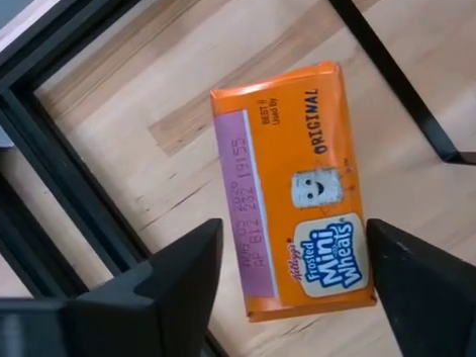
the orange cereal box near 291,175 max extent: 0.070 m
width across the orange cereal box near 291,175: 0.039 m
